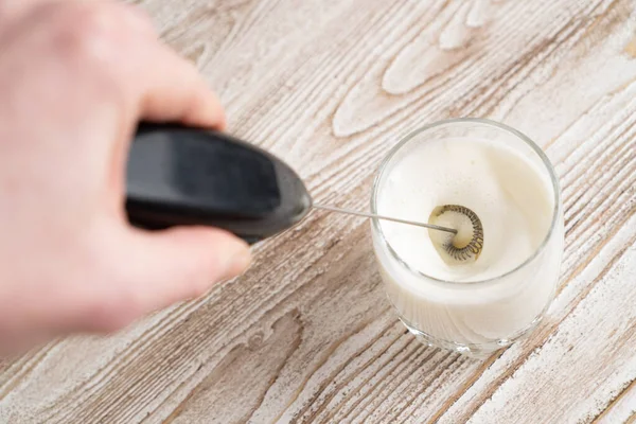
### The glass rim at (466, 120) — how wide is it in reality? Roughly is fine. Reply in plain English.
It's about 77 mm across.

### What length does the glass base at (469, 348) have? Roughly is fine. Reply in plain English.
Somewhere around 56 mm.

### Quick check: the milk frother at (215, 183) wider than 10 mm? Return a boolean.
True

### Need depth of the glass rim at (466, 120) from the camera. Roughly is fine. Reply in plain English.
I'd say 495 mm.

